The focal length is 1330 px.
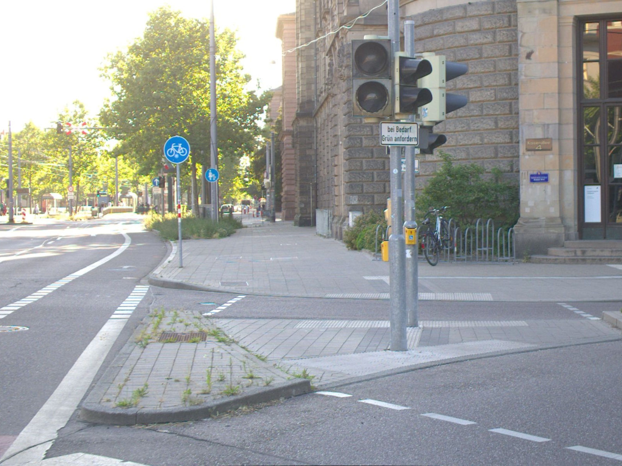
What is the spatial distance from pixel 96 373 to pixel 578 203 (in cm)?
1988

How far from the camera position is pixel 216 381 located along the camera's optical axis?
10.3 meters

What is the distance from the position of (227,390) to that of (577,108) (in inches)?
842

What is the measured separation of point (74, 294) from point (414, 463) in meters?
15.4

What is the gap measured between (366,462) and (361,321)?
9247 mm

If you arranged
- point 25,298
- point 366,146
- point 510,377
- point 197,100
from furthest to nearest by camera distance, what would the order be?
point 197,100, point 366,146, point 25,298, point 510,377

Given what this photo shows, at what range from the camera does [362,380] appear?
1130cm

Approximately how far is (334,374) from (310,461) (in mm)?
3745

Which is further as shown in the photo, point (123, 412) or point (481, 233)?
point (481, 233)

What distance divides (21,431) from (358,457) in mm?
2378

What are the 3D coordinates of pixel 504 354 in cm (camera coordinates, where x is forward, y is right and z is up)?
(1296, 189, -118)

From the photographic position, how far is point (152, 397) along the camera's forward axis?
946cm

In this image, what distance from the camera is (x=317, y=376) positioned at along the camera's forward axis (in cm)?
1150

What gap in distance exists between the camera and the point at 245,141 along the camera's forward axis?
73.1 m

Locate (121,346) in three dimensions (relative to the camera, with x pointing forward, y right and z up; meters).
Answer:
(14.06, -2.00, -1.19)

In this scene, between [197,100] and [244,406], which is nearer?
[244,406]

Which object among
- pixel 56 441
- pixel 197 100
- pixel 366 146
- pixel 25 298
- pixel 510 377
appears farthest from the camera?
pixel 197 100

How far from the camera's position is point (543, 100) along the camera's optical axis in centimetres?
2999

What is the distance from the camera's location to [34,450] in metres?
8.20

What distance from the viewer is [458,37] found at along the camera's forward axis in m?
32.9

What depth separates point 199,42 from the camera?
2801 inches

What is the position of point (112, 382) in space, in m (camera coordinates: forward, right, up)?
(11.30, -1.68, -1.26)
